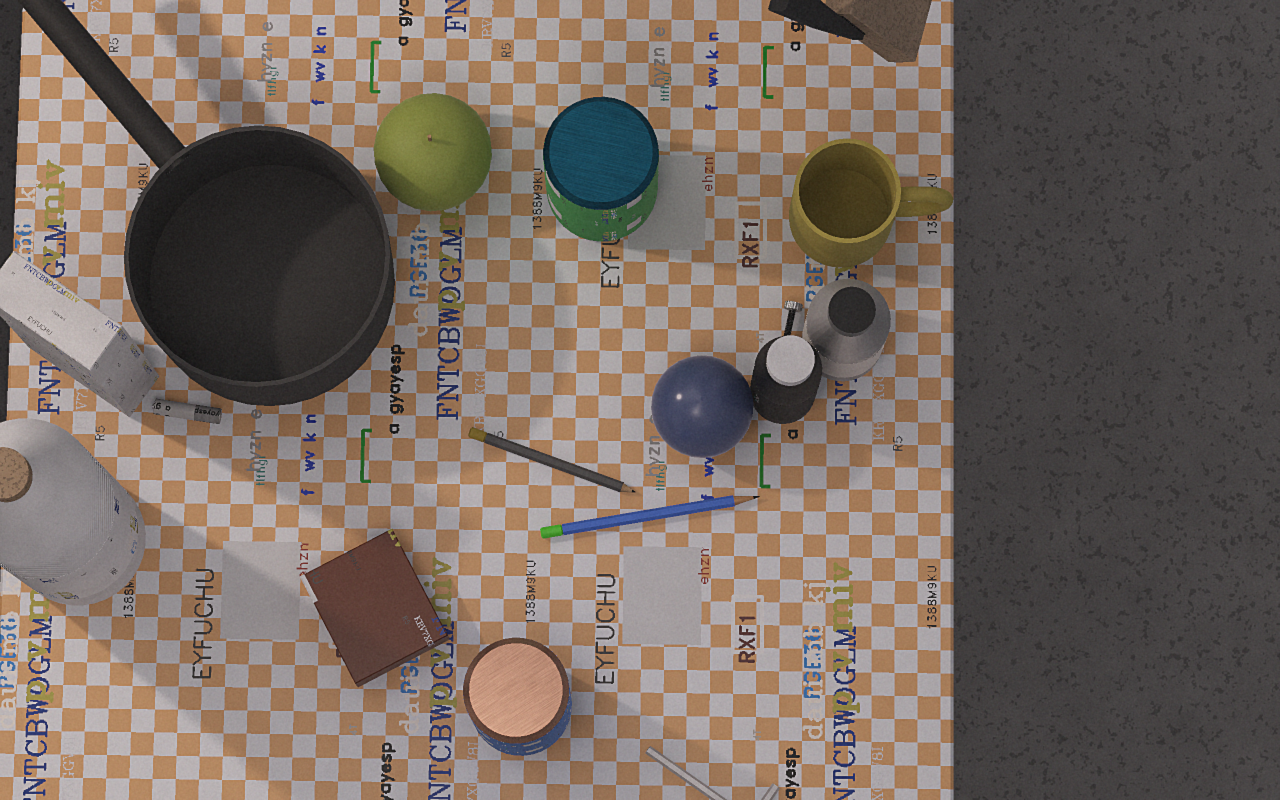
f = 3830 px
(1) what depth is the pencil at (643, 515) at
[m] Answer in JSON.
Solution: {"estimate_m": 2.5}
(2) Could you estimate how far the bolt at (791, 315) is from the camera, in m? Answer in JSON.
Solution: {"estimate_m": 2.5}
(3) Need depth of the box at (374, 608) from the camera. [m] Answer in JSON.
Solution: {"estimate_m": 2.5}
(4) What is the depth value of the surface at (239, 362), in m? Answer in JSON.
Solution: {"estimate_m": 2.5}
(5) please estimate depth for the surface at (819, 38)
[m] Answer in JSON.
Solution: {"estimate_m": 2.6}
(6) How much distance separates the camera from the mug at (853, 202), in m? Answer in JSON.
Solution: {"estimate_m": 2.5}
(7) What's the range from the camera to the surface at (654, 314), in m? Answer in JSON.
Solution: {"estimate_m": 2.5}
